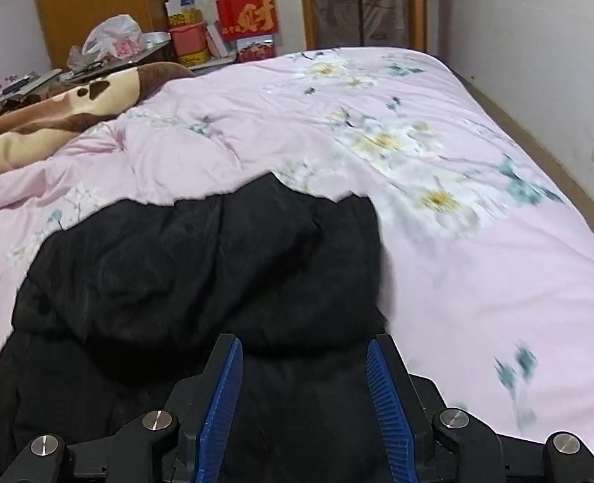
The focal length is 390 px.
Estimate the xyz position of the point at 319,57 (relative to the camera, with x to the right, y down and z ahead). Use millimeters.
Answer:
(70, -603, 1172)

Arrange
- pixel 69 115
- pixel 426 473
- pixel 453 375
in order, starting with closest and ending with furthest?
pixel 426 473
pixel 453 375
pixel 69 115

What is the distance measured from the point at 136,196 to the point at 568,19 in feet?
5.02

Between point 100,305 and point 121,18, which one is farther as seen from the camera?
point 121,18

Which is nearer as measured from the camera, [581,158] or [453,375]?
[453,375]

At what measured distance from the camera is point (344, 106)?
31.93 inches

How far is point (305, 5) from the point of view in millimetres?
2450

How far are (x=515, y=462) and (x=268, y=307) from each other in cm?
30.5

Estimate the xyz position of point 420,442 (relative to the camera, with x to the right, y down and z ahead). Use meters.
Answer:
(0.025, 0.040, 0.068)

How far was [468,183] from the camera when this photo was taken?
19.34 inches

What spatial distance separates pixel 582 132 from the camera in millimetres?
1093

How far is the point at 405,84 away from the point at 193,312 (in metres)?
0.74

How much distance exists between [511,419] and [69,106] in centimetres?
128.4

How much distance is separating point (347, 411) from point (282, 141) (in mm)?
548

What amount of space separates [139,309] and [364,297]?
212 mm

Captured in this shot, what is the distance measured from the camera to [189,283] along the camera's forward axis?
36.2 cm

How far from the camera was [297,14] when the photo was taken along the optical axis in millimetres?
2493

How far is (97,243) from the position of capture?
407mm

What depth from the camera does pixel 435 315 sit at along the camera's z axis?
382 mm

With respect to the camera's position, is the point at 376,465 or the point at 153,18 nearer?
the point at 376,465

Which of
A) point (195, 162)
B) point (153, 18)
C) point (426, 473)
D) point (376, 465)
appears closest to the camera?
point (426, 473)

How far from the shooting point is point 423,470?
0.206 ft

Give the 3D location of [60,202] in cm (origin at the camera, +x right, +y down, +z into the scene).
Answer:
(-46.1, -7.7, 65.4)
